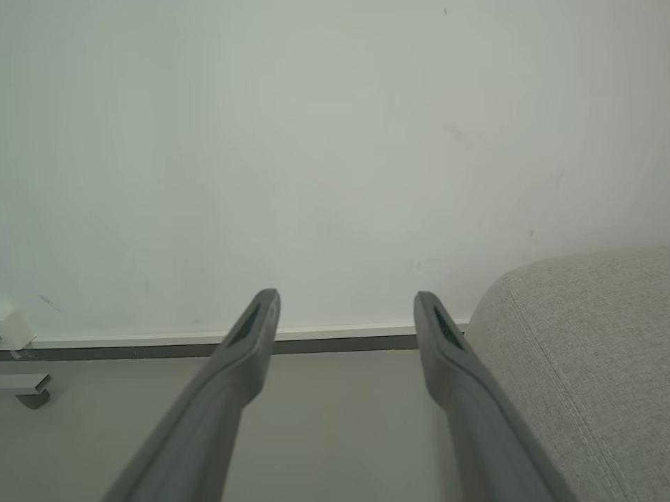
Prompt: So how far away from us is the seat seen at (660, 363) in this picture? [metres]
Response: The camera is 0.204 metres from the seat seen at (660, 363).

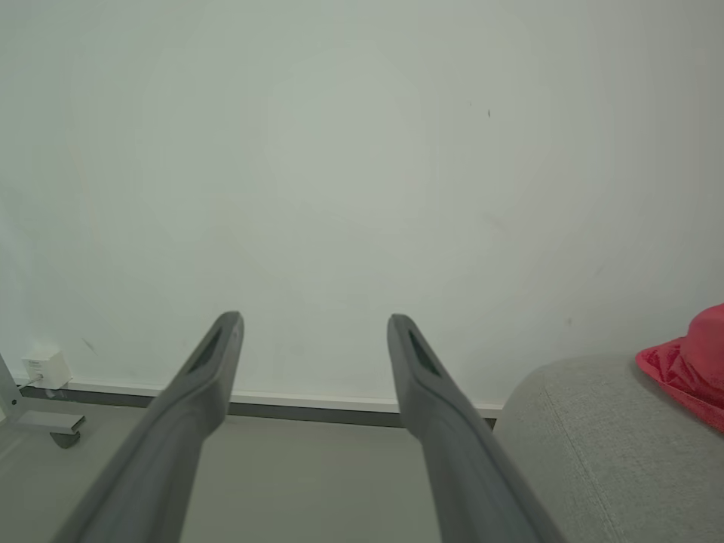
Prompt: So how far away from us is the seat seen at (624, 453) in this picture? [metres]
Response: The camera is 0.299 metres from the seat seen at (624, 453).

